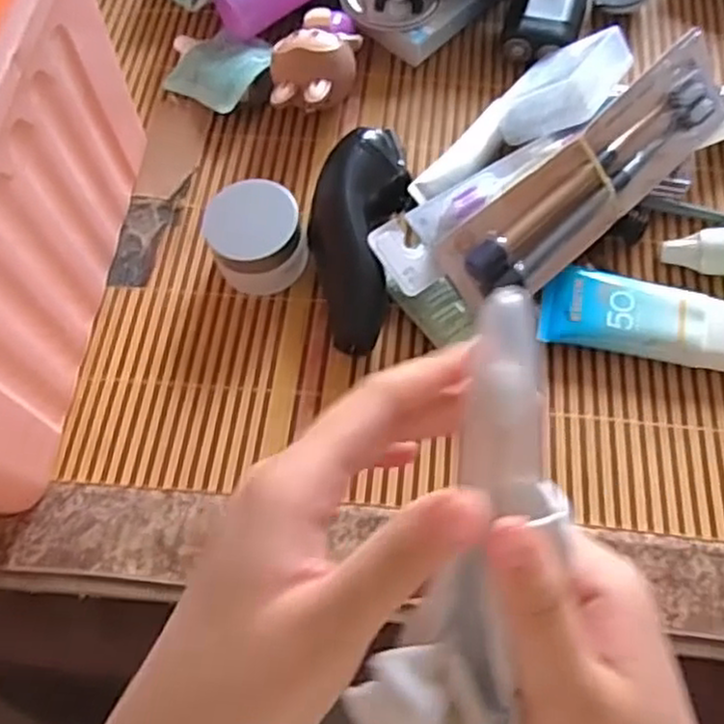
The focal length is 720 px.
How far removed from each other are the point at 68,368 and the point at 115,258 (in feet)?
0.244

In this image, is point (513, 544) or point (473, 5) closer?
point (513, 544)

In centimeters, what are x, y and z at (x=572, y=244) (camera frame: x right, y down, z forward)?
(12.1, -6.8, 40.6)

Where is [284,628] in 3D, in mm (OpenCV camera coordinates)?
(-20, 70, 204)

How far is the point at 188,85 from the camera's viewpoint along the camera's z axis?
475 mm

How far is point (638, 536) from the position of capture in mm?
368

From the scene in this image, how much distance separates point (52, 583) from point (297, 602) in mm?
220

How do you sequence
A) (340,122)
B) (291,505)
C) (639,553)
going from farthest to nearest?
(340,122) > (639,553) > (291,505)

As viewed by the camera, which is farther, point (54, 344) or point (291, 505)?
point (54, 344)

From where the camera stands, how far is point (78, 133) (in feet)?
1.220

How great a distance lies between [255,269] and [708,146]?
0.296 meters

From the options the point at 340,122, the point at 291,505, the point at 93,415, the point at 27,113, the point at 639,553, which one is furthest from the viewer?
the point at 340,122

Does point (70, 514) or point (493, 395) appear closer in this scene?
point (493, 395)

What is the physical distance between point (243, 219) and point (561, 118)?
194 mm

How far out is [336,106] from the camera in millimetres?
469

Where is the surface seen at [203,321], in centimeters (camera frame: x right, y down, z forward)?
(-9.3, -2.5, 42.8)

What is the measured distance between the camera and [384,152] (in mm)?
410

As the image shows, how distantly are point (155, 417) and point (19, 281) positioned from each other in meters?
0.105

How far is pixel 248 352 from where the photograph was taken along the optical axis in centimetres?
41.8

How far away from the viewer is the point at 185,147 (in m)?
0.467

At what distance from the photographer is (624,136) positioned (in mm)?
402

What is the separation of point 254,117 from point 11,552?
0.964ft

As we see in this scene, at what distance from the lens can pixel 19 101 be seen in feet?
1.007
